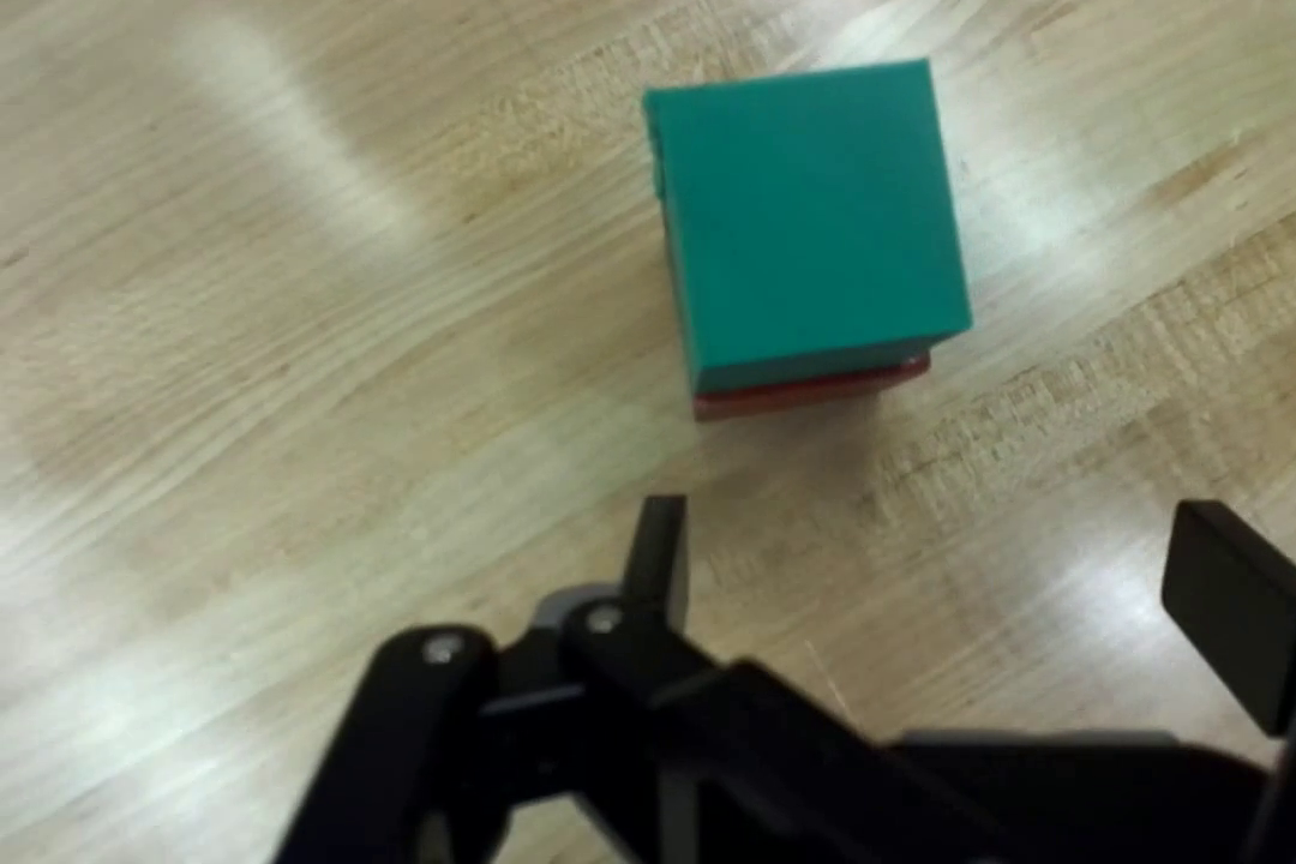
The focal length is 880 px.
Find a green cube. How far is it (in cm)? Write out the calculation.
Location: (802, 181)
Edges: (670, 245), (950, 198)
Apparent size = sqrt((950 - 670)^2 + (245 - 198)^2) = 284 px
Physical size ≈ 4.5 cm
Depth = focal length * physical size / apparent size = 880 * 4.5 / 284 = 13.9 cm
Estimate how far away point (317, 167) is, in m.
0.225
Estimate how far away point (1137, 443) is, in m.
0.241
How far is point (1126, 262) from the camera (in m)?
0.243
